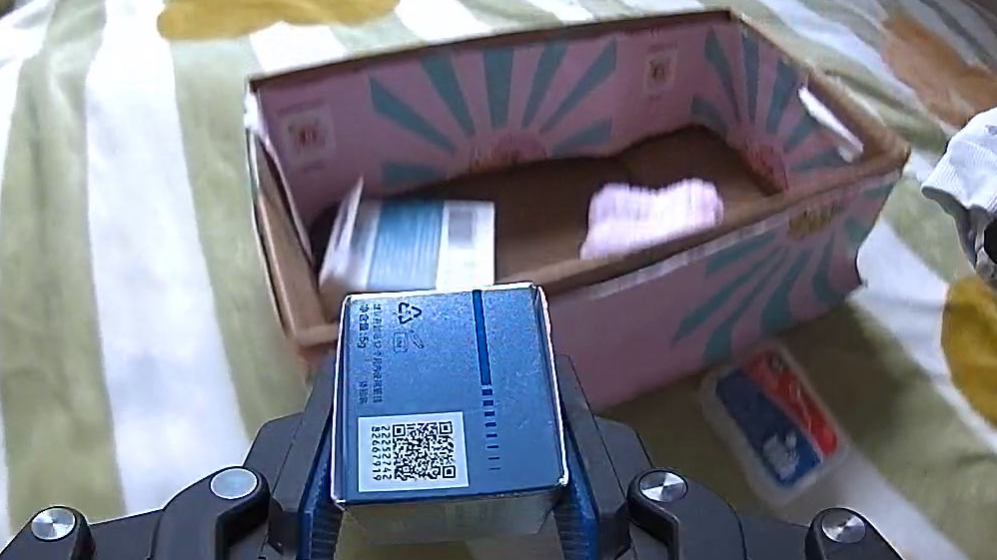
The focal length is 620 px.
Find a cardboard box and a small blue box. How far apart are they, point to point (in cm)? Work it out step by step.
Cardboard box: pixel (517, 120), depth ≈ 36.9 cm
Small blue box: pixel (446, 404), depth ≈ 9.0 cm
Difference across the image ≈ 9.5 cm
Depth difference = 36.9 − 9.0 = 27.9 cm
Distance = √(difference across the image² + depth difference²) = √(9.5² + 27.9²) = 29.5 cm
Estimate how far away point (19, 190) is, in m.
0.320
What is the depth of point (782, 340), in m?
0.309
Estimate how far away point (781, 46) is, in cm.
33.6
